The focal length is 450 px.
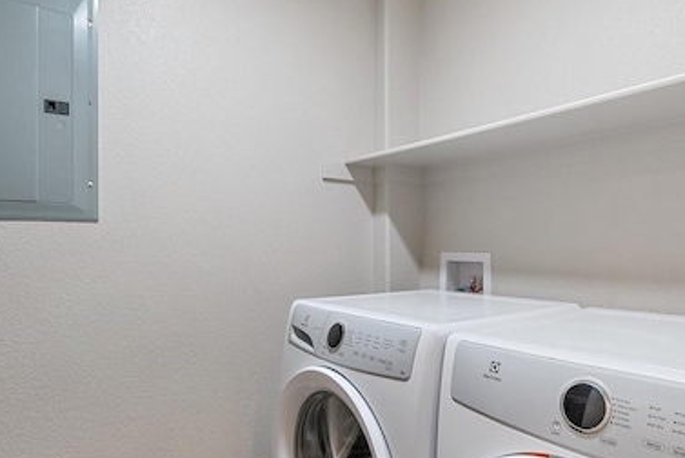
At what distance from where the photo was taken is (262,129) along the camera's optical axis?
69.4 inches

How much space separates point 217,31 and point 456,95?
3.13 feet

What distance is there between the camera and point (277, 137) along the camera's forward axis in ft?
5.89

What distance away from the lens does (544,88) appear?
153 centimetres

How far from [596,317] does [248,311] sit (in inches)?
46.2

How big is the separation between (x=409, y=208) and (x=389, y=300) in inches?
27.7

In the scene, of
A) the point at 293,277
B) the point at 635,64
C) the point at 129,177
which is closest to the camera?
the point at 635,64

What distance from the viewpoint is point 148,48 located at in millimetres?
1568

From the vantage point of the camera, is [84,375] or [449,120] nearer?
[84,375]

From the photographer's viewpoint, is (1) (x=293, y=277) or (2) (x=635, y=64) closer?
(2) (x=635, y=64)

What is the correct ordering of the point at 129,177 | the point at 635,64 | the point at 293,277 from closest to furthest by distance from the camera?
the point at 635,64 < the point at 129,177 < the point at 293,277

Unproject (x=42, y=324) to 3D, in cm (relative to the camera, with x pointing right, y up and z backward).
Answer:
(-83, -27, -139)

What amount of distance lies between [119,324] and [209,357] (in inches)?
12.0

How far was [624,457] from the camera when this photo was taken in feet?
1.77

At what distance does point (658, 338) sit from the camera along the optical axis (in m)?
0.79

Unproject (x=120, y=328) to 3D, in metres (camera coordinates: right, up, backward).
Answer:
(-0.67, -0.31, -1.49)

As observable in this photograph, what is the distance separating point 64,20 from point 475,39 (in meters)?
1.40

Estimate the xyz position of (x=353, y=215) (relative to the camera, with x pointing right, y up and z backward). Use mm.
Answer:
(62, 56, -1964)

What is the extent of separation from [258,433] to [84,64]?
4.39 feet

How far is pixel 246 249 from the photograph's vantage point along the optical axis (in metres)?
1.71

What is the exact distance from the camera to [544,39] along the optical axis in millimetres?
1538

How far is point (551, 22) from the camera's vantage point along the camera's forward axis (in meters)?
1.51

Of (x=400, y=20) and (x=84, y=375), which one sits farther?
(x=400, y=20)
